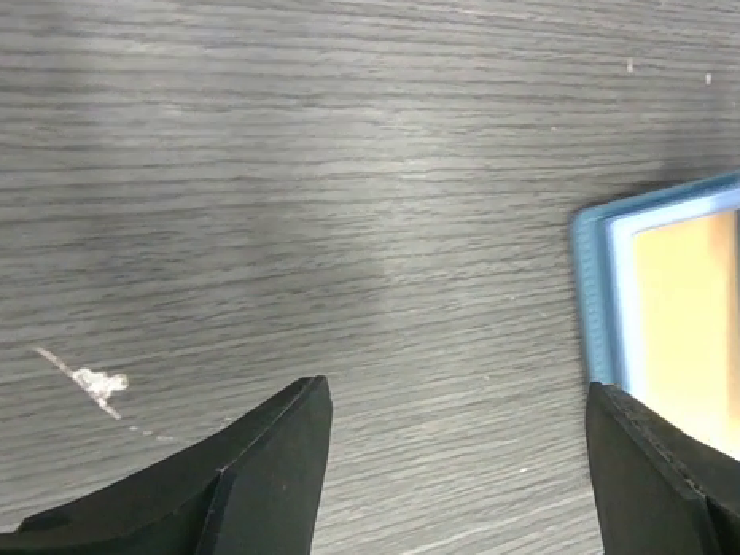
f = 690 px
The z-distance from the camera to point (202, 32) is 153 millimeters.
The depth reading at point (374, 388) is 189 millimeters.
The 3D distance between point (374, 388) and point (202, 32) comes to 97 millimeters.
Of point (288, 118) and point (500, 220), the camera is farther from point (500, 220).
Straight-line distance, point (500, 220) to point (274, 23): 78 millimeters.
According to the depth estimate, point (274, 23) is 158 millimeters from the camera.
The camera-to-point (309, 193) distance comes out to 170 millimeters.
